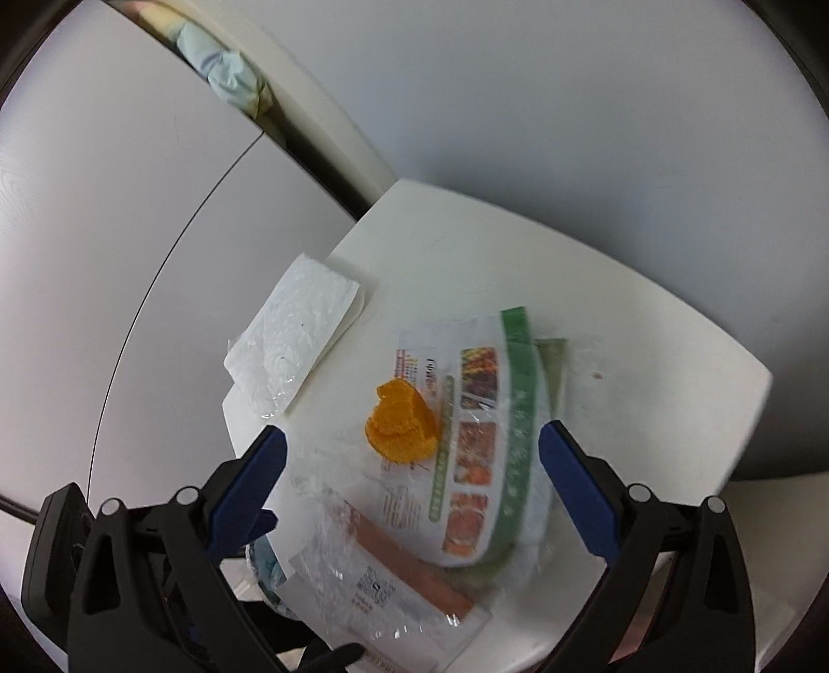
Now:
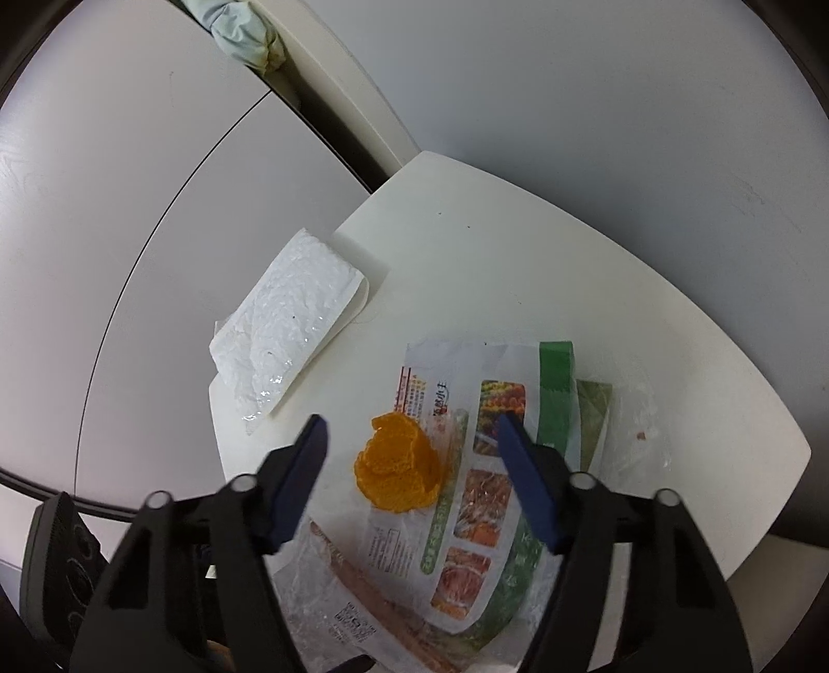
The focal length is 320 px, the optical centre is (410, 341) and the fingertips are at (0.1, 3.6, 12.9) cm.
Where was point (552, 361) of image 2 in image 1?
[512, 324]
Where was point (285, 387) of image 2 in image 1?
[298, 385]
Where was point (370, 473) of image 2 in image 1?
[379, 434]
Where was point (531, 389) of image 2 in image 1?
[500, 350]
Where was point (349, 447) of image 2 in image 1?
[359, 421]
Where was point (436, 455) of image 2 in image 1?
[431, 414]
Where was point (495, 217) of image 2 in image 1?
[462, 226]
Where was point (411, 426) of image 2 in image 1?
[409, 391]
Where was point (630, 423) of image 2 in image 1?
[586, 366]
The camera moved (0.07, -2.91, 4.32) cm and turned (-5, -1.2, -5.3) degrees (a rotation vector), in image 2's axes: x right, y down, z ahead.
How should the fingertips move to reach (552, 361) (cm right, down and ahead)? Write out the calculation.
Same point in image 1: (512, 324)
Lens distortion: small
Corrected for the turn = (512, 324) rotated by (5, 1.2, 5.3) degrees = (523, 306)
Disparity in y = 306 - 361 = -55 px
Pixels from centre = 306 - 341 = -35 px
Depth = (focal length * move down - pixels from centre * move ahead) / disparity = (320 * (-2.91) - (-35) * 4.32) / (-55) = (-931.2 - (-151.2)) / (-55) = -780 / (-55) = 14.2 cm
Right of the camera ~ 6.8 cm
Down from the camera ~ 1.0 cm
From the fingertips = (right, down, depth) - fingertips = (6.8, 1.0, 14.2) - (0.1, 3.6, 12.9) = (6.7, -2.6, 1.3) cm
Would closing now pinch that exact spot? no
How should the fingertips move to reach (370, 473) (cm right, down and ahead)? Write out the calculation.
Same point in image 1: (379, 434)
Lens distortion: too large to triangulate
Estimated depth ~ 14.9 cm
Right of the camera ~ -2.0 cm
Down from the camera ~ 6.6 cm
From the fingertips = (right, down, depth) - fingertips = (-2.0, 6.6, 14.9) - (0.1, 3.6, 12.9) = (-2.1, 3.0, 2.0) cm
Would closing now pinch that exact spot? no
